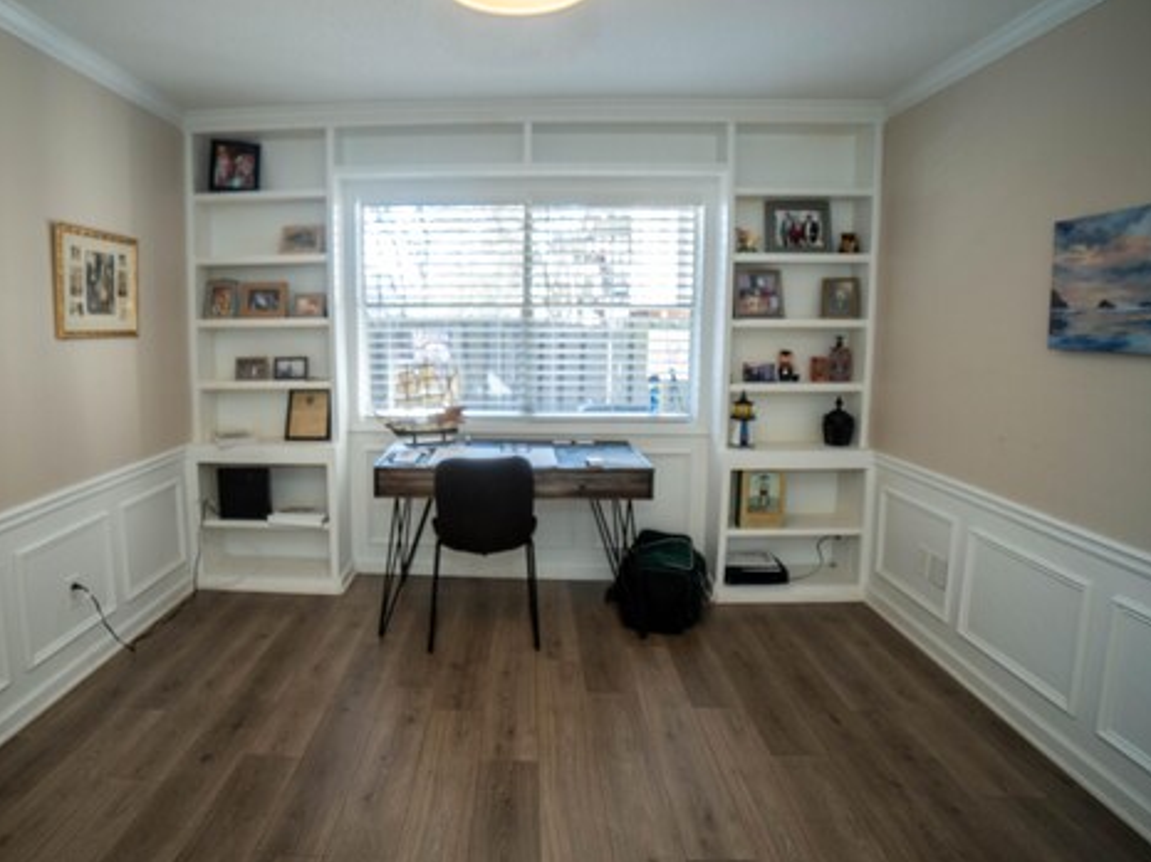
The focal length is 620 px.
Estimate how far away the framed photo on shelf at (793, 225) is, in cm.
327.0
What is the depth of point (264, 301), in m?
3.41
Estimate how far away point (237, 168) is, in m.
3.32
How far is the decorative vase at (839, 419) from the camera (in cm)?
328.3
